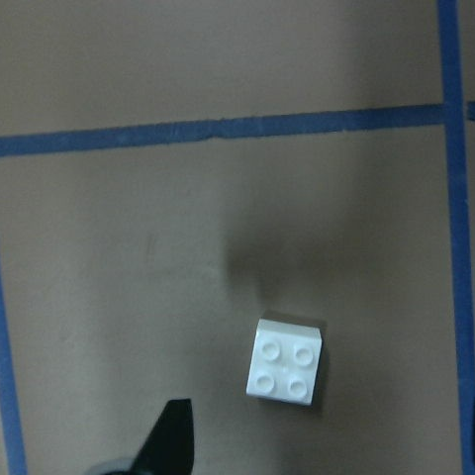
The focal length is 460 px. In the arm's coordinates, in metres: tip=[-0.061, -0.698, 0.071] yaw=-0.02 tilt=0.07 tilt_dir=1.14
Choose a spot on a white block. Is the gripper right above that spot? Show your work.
White block: pixel (287, 348)
Going straight down, the gripper lands at: (323, 353)
Gap right in the image ≈ -0.017 m
Gap up in the image ≈ 0.003 m
Image right, in the arm's axes = (cos(yaw), sin(yaw)) = (cos(-0.02), sin(-0.02)) = (1.000, -0.020)
Image up, in the arm's axes = (-sin(yaw), cos(yaw)) = (0.020, 1.000)
Move = gap right × image right + gap up × image up = -0.017 × (1.000, -0.020) + 0.003 × (0.020, 1.000) = (-0.017, 0.003) m
Target = tip + move = (-0.061, -0.698) + (-0.017, 0.003) = (-0.078, -0.695) m
Distance to move = √((-0.017)² + 0.003²) = 0.017 m
Lined up (within 0.02 m)? 0.017 < 0.02, so yes
